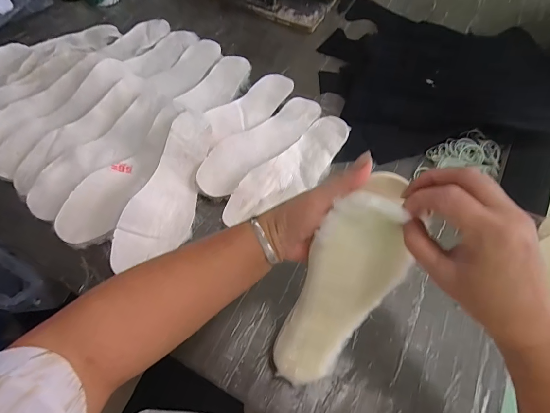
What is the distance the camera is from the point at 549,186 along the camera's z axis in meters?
0.51

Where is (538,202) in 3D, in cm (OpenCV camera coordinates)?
(40.3, -0.6, 50.2)

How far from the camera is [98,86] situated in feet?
1.84

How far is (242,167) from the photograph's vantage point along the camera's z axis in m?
0.53

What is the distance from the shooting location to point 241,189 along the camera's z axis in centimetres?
50.1

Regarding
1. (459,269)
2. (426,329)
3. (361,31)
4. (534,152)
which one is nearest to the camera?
(459,269)

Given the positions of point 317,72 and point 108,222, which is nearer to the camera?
point 108,222

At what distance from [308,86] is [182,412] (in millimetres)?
580

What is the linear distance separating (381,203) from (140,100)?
0.47 metres

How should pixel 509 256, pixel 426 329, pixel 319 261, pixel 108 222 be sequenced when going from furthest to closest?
pixel 108 222 → pixel 426 329 → pixel 319 261 → pixel 509 256

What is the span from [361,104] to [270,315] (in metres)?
0.41

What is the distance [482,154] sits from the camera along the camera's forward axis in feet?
1.83

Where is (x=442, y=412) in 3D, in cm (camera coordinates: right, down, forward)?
(19.6, 24.1, 38.3)

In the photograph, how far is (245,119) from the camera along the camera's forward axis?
578mm

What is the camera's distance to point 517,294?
0.691 feet

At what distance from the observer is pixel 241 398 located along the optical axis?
0.39 m

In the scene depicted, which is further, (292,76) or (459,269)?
(292,76)

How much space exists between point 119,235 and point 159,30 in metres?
0.47

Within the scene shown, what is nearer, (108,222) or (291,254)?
(291,254)

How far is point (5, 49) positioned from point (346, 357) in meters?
0.77

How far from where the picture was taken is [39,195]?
478 millimetres

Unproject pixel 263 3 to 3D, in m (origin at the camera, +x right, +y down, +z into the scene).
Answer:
(-0.027, -0.468, 0.756)

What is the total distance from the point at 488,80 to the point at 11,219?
914 mm
